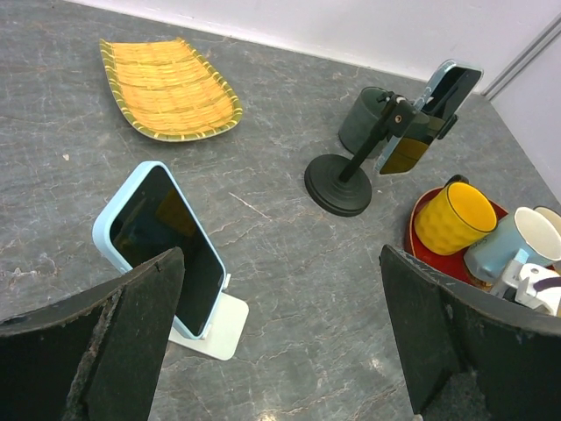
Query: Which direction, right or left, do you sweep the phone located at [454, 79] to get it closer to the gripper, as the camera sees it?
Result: Left
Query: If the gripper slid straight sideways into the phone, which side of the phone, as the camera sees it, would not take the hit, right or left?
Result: Right
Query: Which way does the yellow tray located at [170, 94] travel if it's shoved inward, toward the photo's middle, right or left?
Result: Right
